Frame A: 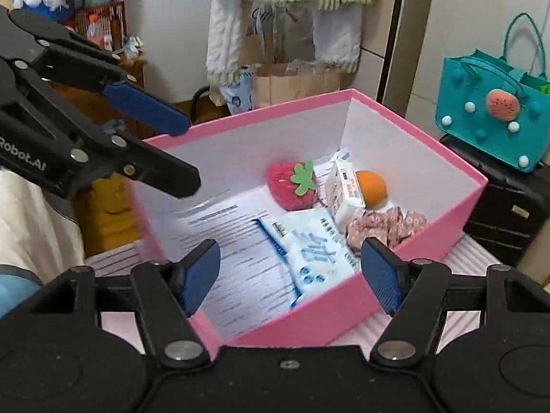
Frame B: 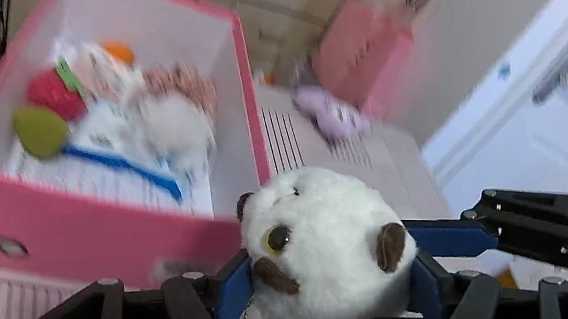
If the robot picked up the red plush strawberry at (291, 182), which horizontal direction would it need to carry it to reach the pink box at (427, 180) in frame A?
right
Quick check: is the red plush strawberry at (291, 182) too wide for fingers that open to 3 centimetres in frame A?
yes
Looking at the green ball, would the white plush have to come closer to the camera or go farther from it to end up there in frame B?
farther
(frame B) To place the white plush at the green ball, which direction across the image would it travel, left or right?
left
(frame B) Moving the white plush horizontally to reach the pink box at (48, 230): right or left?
left
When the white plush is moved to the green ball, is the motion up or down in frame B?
up
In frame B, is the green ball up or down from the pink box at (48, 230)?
up
